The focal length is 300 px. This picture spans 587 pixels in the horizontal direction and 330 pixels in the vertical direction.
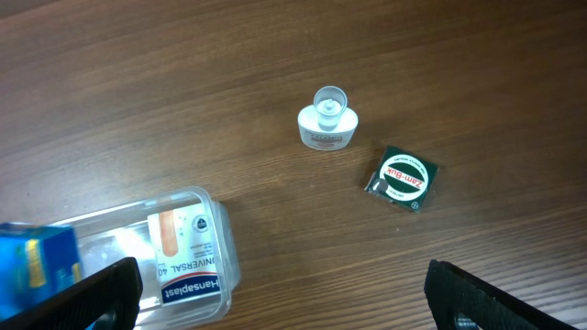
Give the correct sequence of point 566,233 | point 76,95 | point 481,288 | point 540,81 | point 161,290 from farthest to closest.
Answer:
point 76,95, point 540,81, point 566,233, point 161,290, point 481,288

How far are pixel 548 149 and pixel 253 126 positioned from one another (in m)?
0.387

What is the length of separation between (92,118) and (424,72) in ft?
1.592

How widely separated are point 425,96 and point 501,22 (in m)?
0.158

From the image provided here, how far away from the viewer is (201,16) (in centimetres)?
45.6

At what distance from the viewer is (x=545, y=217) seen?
363mm

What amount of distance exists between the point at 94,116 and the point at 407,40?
0.472 metres

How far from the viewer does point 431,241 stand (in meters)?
0.369

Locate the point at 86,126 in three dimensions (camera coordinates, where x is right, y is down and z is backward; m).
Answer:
(-0.303, -0.055, -0.437)

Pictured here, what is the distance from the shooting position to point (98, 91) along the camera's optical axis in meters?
0.447

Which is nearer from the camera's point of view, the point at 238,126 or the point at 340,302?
the point at 340,302

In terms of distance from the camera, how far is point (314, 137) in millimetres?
335

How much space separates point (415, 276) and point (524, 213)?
15.8 centimetres

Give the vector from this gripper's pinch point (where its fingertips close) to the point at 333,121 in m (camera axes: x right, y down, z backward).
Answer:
(0.042, -0.076, -0.196)

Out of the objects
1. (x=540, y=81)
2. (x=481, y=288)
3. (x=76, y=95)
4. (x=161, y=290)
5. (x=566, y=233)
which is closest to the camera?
(x=481, y=288)

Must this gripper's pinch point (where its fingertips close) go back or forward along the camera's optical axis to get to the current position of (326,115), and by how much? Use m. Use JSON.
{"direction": "forward", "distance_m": 0.184}

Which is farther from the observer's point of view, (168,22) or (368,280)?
(168,22)

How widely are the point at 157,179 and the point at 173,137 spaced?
6.2 centimetres

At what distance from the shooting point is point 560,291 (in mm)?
347

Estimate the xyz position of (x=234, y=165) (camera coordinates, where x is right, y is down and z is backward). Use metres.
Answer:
(-0.077, 0.002, -0.408)

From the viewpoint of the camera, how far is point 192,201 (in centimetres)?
40.0

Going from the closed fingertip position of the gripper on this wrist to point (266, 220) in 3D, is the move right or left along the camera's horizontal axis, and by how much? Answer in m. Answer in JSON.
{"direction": "left", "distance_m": 0.032}

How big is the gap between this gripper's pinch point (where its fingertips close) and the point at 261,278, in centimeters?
30.5

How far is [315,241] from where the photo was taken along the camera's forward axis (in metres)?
0.380

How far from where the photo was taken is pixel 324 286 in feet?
1.211

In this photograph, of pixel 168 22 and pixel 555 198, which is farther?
pixel 168 22

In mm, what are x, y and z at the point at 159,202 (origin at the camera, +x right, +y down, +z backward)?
(-178, 52, -402)
